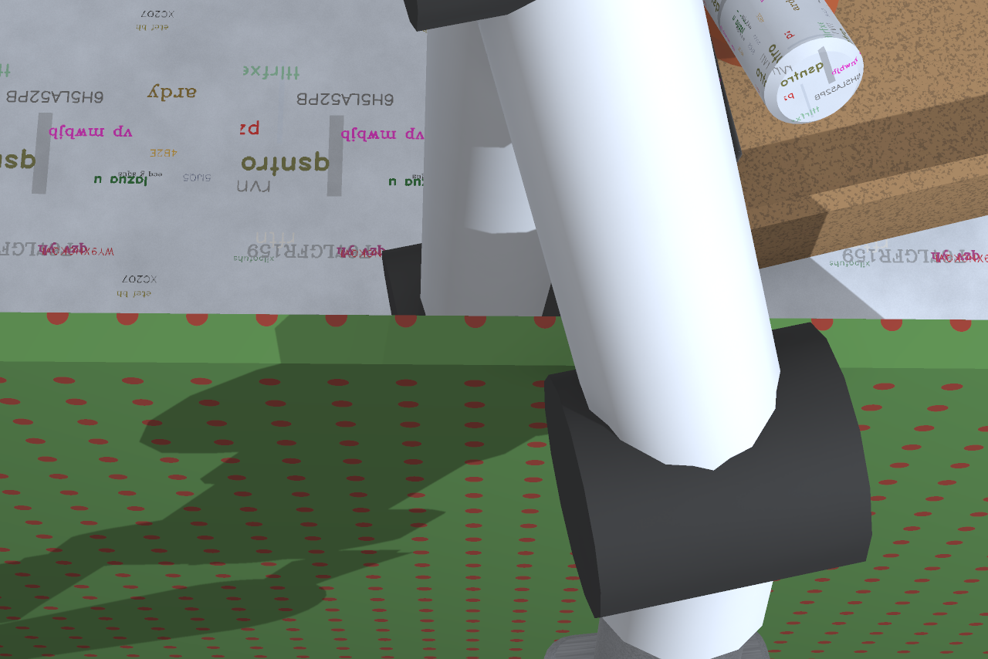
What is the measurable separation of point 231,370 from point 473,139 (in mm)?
130

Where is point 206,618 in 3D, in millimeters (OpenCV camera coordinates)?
(-167, 168, 1215)

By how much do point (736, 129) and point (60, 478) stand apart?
619 millimetres

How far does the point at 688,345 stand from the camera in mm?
678

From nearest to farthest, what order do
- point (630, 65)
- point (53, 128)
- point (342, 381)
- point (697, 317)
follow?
1. point (630, 65)
2. point (697, 317)
3. point (342, 381)
4. point (53, 128)

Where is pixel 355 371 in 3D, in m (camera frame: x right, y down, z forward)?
(-0.053, 0.016, 0.805)

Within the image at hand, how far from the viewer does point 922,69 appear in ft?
4.67

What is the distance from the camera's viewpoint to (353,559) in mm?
1081

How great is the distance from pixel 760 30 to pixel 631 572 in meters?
0.66

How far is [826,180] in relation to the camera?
1394 mm

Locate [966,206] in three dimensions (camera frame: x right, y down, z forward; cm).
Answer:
(30.8, -8.0, 136.3)

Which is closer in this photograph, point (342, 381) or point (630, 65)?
point (630, 65)

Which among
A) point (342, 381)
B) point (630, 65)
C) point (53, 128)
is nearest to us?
point (630, 65)

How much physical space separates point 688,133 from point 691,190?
1.9cm

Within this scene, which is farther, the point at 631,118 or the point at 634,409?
the point at 634,409

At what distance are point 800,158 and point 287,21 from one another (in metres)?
0.36

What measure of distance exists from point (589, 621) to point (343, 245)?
12.46 inches

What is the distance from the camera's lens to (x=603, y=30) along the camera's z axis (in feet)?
2.00

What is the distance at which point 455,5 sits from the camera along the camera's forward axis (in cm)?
59.3

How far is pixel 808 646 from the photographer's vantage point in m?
1.28

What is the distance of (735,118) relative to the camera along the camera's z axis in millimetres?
1409

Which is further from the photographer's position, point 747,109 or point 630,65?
point 747,109

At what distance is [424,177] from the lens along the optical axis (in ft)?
3.02
